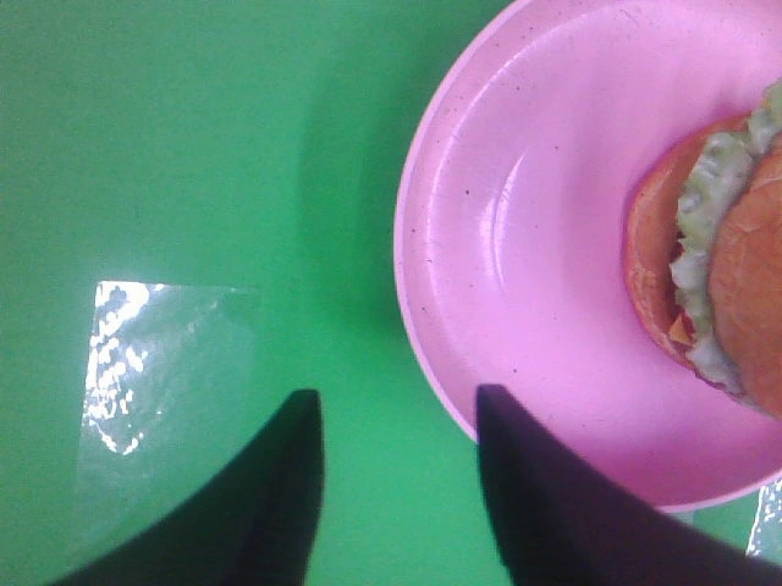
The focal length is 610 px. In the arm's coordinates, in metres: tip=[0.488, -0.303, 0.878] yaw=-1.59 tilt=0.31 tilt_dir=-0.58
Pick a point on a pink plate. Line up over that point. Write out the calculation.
Pink plate: pixel (538, 244)
Spot straight below the gripper: (332, 320)
Offset right in the picture: about 0.076 m
Offset up in the picture: about 0.029 m
Picture right, in the arm's axes = (cos(yaw), sin(yaw)) = (cos(-1.59), sin(-1.59)) = (-0.019, -1.000)
Picture up, in the arm's axes = (-sin(yaw), cos(yaw)) = (1.000, -0.019)
Move = offset right * picture right + offset up * picture up = 0.076 * (-0.019, -1.000) + 0.029 * (1.000, -0.019) = (0.028, -0.077) m
New position = tip + move = (0.488, -0.303) + (0.028, -0.077) = (0.516, -0.380) m
Distance to move = sqrt(0.028^2 + (-0.077)^2) = 0.082 m
Lined up before moving (within 0.02 m)? 0.082 >= 0.02, so no
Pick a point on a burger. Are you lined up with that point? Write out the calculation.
Burger: pixel (733, 270)
Spot straight below the gripper: (332, 320)
Offset right in the picture: about 0.115 m
Offset up in the picture: about 0.025 m
Picture right, in the arm's axes = (cos(yaw), sin(yaw)) = (cos(-1.59), sin(-1.59)) = (-0.019, -1.000)
Picture up, in the arm's axes = (-sin(yaw), cos(yaw)) = (1.000, -0.019)
Move = offset right * picture right + offset up * picture up = 0.115 * (-0.019, -1.000) + 0.025 * (1.000, -0.019) = (0.023, -0.115) m
New position = tip + move = (0.488, -0.303) + (0.023, -0.115) = (0.511, -0.418) m
Distance to move = sqrt(0.023^2 + (-0.115)^2) = 0.117 m
Lined up (within 0.02 m)? 0.117 >= 0.02, so no
